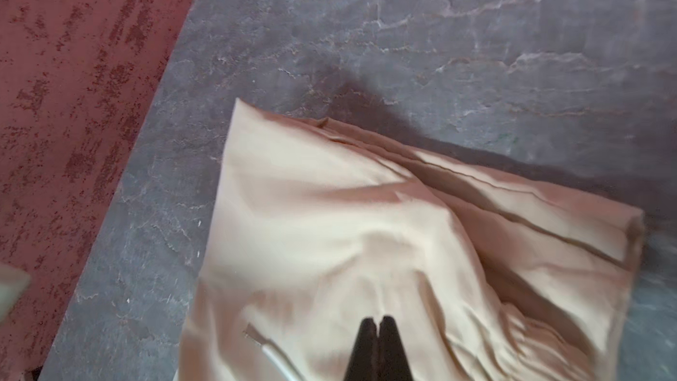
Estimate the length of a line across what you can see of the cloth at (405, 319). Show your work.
True size ~ 26.5 cm
Opposite edges: (199, 275), (616, 365)
Size in pixels = sqrt((616 - 199)**2 + (365 - 275)**2) = 427 px
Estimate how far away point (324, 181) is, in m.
0.194
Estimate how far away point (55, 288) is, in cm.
50.3
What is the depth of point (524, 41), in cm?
19.7
